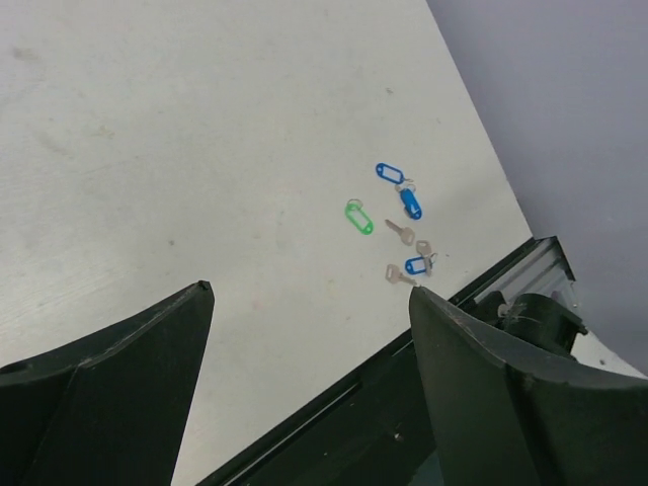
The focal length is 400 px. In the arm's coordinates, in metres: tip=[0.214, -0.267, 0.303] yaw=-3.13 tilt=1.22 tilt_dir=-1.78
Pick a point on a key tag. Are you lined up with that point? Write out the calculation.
Key tag: at (354, 213)
Where the gripper would land if it went straight down: (170, 331)
Gap right in the picture ≈ 0.212 m
Gap up in the picture ≈ 0.162 m
Picture right, in the arm's axes = (cos(yaw), sin(yaw)) = (cos(-3.13), sin(-3.13)) = (-1.000, -0.012)
Picture up, in the arm's axes = (-sin(yaw), cos(yaw)) = (0.012, -1.000)
Move = gap right × picture right + gap up × picture up = 0.212 × (-1.000, -0.012) + 0.162 × (0.012, -1.000) = (-0.210, -0.165) m
Goal = tip + move = (0.214, -0.267) + (-0.210, -0.165) = (0.004, -0.432) m
Distance to move = √((-0.210)² + (-0.165)²) = 0.267 m
Lined up (within 0.02 m)? 0.267 ≥ 0.02, so no
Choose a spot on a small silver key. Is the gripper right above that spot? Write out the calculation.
Small silver key: at (406, 233)
Where the gripper would land if it went straight down: (170, 331)
Gap right in the picture ≈ 0.298 m
Gap up in the picture ≈ 0.148 m
Picture right, in the arm's axes = (cos(yaw), sin(yaw)) = (cos(-3.13), sin(-3.13)) = (-1.000, -0.012)
Picture up, in the arm's axes = (-sin(yaw), cos(yaw)) = (0.012, -1.000)
Move = gap right × picture right + gap up × picture up = 0.298 × (-1.000, -0.012) + 0.148 × (0.012, -1.000) = (-0.296, -0.152) m
Goal = tip + move = (0.214, -0.267) + (-0.296, -0.152) = (-0.082, -0.419) m
Distance to move = √((-0.296)² + (-0.152)²) = 0.333 m
Lined up (within 0.02 m)? 0.333 ≥ 0.02, so no
